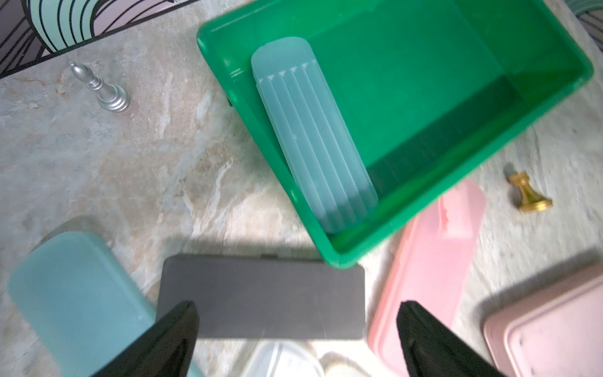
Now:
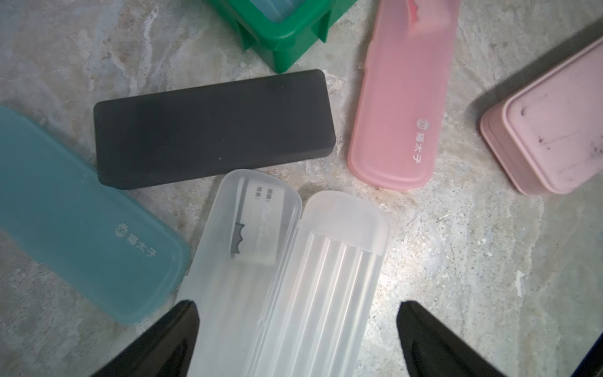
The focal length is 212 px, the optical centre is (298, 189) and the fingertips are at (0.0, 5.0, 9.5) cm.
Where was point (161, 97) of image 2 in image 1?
[224, 260]
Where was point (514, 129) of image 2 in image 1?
[513, 354]
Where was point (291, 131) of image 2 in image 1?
[329, 318]
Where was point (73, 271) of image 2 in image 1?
out of view
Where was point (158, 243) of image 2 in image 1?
out of view
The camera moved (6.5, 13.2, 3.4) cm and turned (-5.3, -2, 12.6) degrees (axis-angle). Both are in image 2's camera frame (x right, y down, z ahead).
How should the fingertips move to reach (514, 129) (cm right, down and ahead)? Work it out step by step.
In image 1: (513, 354)
Lens distortion: small, but non-square pixels can throw off triangulation
Depth by eye ≈ 18.0 cm
Right of the camera ≈ 18.5 cm
Down from the camera ≈ -4.8 cm
Offset = (right, down, depth) - fingertips = (18.5, -4.8, 18.0) - (0.0, 5.0, 9.5) = (18.5, -9.8, 8.5) cm
Is that point where the fingertips would close? no
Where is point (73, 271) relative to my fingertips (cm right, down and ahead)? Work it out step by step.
In image 1: out of view, so can't triangulate
Depth by eye ≈ 17.0 cm
Right of the camera ≈ -18.2 cm
Down from the camera ≈ 6.2 cm
Offset = (right, down, depth) - fingertips = (-18.2, 6.2, 17.0) - (0.0, 5.0, 9.5) = (-18.2, 1.2, 7.5) cm
Is that point where the fingertips would close? no
